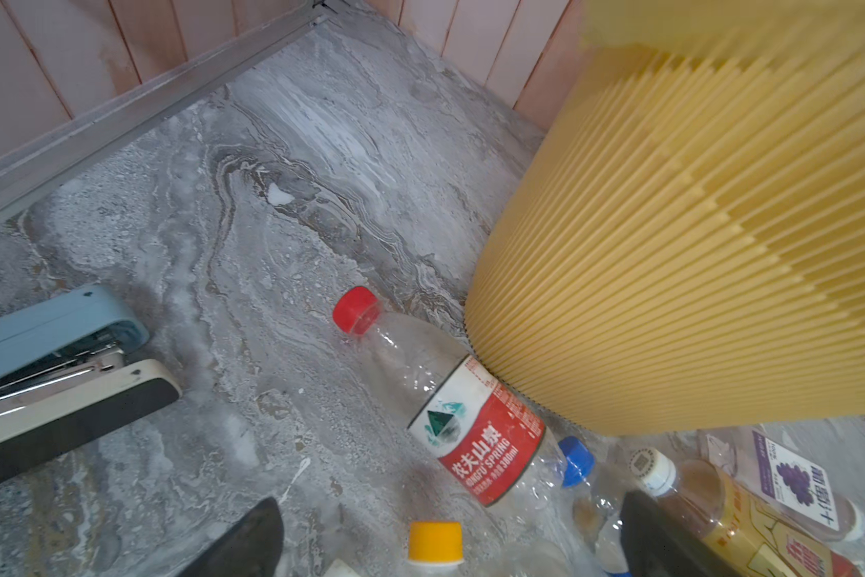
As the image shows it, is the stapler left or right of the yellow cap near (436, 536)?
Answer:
Left
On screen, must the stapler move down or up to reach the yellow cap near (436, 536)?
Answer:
Down
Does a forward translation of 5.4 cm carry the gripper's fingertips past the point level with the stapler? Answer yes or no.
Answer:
No
